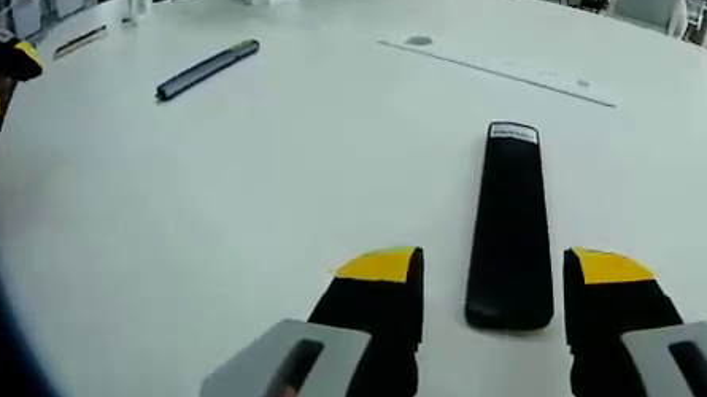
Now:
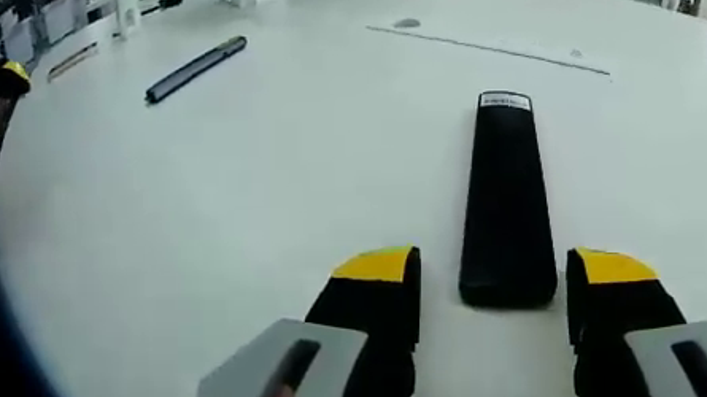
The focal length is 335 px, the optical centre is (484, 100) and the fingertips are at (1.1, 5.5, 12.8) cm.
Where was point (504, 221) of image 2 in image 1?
[508, 251]
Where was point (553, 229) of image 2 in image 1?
[552, 256]
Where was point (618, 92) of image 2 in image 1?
[623, 124]
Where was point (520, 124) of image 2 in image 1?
[527, 156]
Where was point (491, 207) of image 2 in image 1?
[497, 237]
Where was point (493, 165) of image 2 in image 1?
[500, 198]
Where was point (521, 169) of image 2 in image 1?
[527, 201]
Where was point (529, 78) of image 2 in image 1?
[537, 107]
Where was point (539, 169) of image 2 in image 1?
[542, 200]
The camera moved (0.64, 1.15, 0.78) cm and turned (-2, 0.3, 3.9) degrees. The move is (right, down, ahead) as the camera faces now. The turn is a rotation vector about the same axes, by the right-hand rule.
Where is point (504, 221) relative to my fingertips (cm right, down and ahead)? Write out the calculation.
Match in image 1: (508, 251)
Lens distortion: too large to triangulate
Depth ~ 13.7 cm
Right of the camera ~ 0.9 cm
Down from the camera ~ 5.2 cm
Offset = (right, down, depth) - fingertips = (0.9, 5.2, 13.7) - (1.1, 5.5, 12.8) = (-0.2, -0.3, 0.9) cm
Would the fingertips close on that exact spot? maybe
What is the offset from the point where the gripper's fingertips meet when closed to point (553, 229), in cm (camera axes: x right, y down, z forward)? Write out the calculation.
Match in image 1: (552, 256)
Lens distortion: too large to triangulate
Depth ~ 14.6 cm
Right of the camera ~ 3.2 cm
Down from the camera ~ 6.0 cm
Offset = (right, down, depth) - fingertips = (3.2, 6.0, 14.6) - (1.1, 5.5, 12.8) = (2.1, 0.5, 1.8) cm
Would the fingertips close on that exact spot? no
